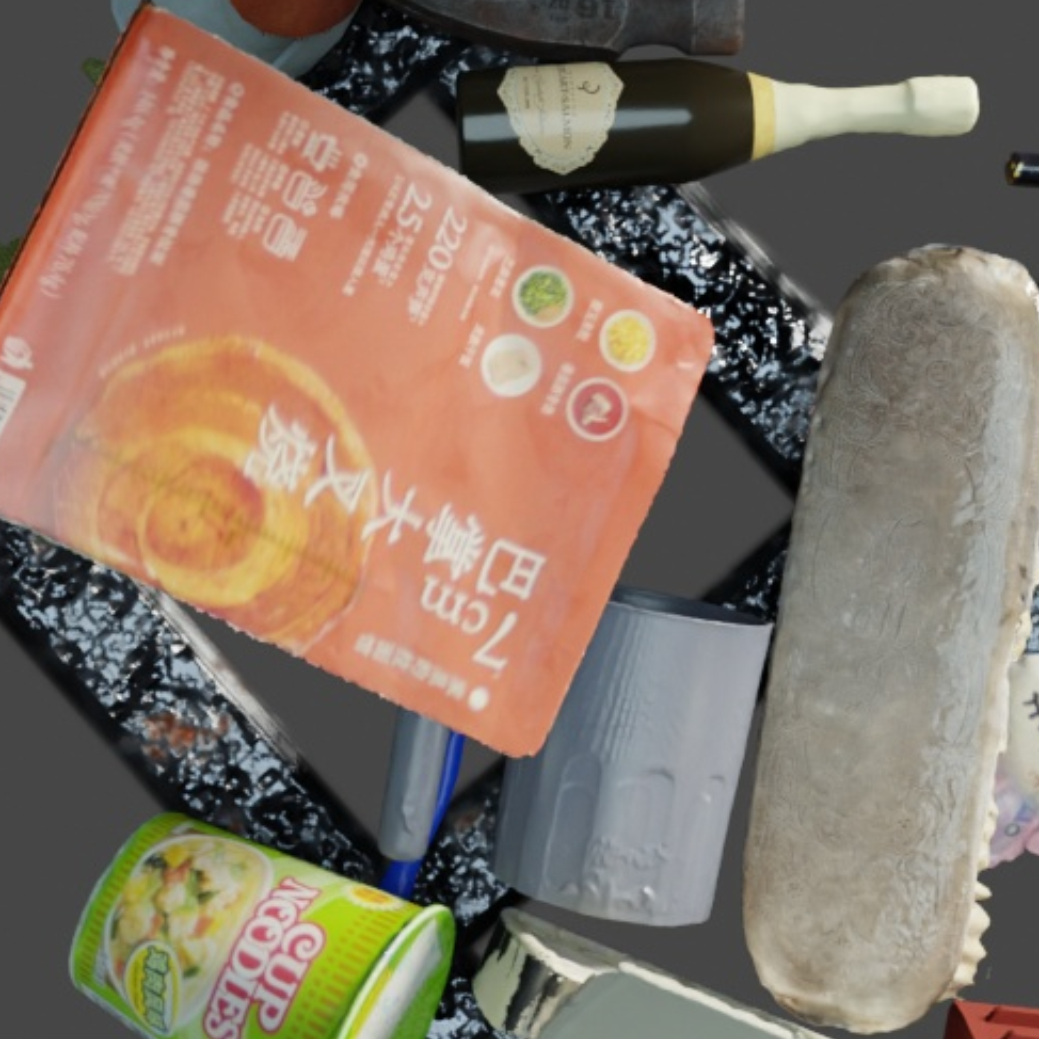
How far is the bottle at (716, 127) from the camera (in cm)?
70.3
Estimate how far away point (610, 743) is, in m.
0.635
